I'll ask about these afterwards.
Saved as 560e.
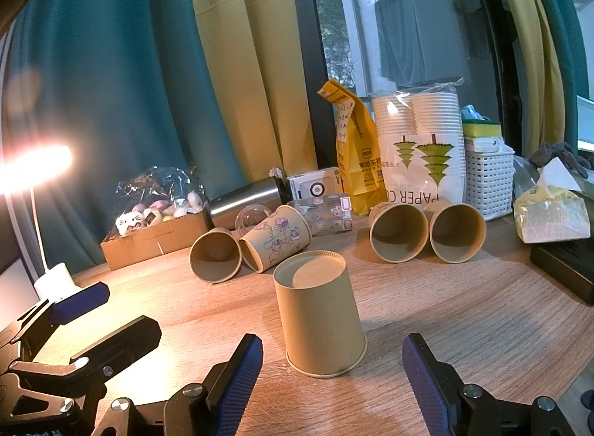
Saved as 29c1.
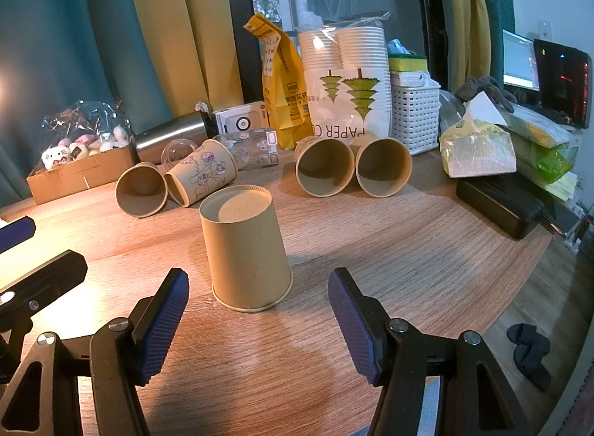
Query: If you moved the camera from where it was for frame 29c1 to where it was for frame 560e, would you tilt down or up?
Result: up
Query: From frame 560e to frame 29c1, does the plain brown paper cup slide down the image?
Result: no
